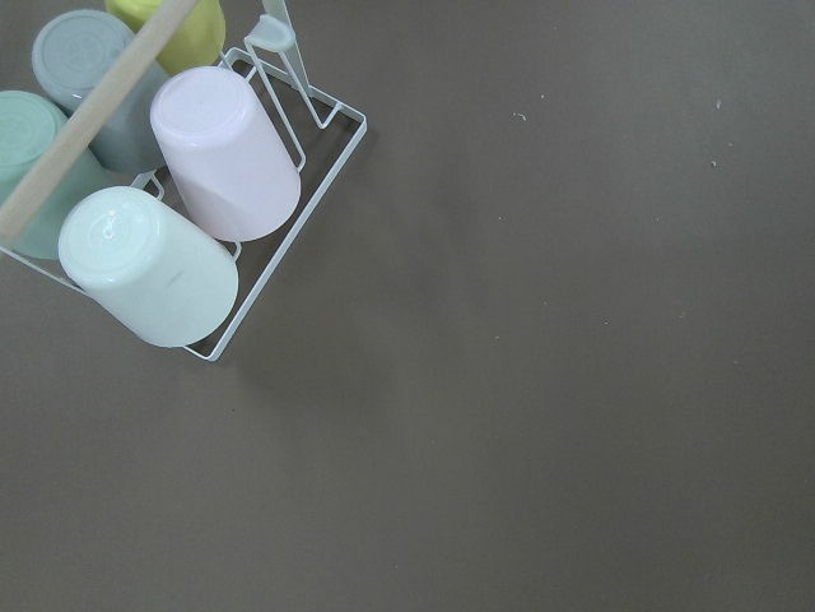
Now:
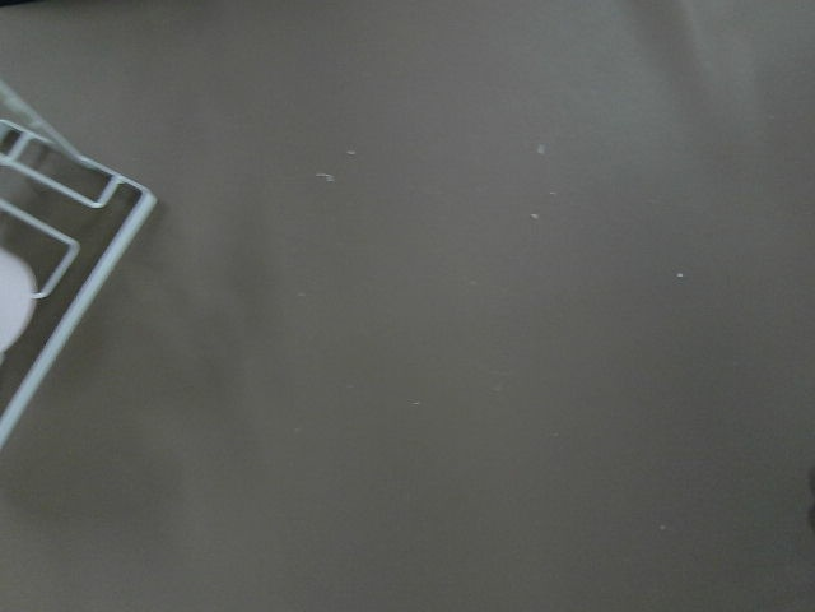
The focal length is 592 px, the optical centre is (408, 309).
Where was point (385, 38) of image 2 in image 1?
out of view
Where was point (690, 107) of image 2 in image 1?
out of view
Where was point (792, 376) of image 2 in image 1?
out of view
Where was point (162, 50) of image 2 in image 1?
out of view
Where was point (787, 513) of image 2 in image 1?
out of view
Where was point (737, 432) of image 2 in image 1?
out of view
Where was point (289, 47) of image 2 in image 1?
out of view
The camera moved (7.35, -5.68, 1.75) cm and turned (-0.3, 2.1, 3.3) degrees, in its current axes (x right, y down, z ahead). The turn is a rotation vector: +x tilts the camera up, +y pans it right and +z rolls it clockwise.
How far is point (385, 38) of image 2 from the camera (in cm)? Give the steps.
Match in image 1: out of view, so can't triangulate
Estimated depth ≈ 50.1 cm
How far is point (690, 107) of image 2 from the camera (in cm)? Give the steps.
Match in image 1: out of view, so can't triangulate
Estimated depth ≈ 49.4 cm
